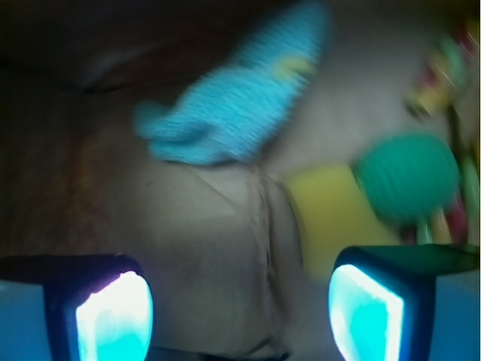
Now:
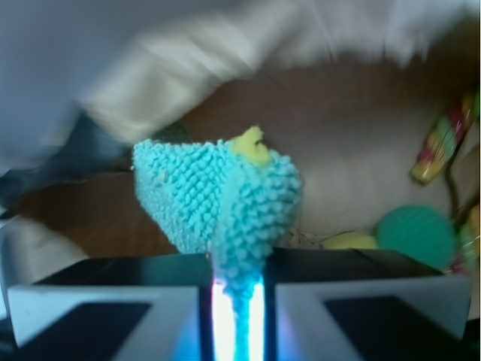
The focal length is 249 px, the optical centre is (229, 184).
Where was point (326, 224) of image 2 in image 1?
[330, 140]
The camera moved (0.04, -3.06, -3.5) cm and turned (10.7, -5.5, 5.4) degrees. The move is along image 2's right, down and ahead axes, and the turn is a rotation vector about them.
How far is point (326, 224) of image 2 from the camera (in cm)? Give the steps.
Same point in image 1: (330, 140)
Lens distortion: small
Without the rotation = (330, 140) rotated by (-10.7, 5.5, -5.4) degrees = (354, 175)
Parallax in y = 175 - 224 = -49 px
Pixels from centre = 175 - 184 = -9 px
Depth = (focal length * move down - pixels from centre * move ahead) / parallax = (249 * (-3.06) - (-9) * (-3.5)) / (-49) = (-761.94 - 31.5) / (-49) = -793.44 / (-49) = 16.2 cm
